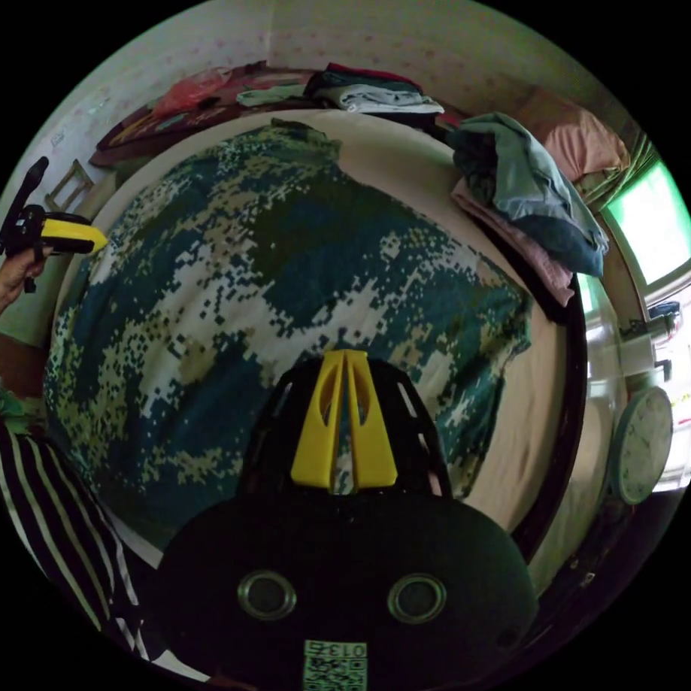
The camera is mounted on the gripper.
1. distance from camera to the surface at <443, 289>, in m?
0.25 meters
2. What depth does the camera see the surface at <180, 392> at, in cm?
18 centimeters
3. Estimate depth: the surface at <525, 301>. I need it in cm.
28 centimeters
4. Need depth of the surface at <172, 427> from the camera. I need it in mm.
165 millimeters
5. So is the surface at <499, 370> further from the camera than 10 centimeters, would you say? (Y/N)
Y
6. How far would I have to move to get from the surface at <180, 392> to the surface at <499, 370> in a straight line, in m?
0.38 meters
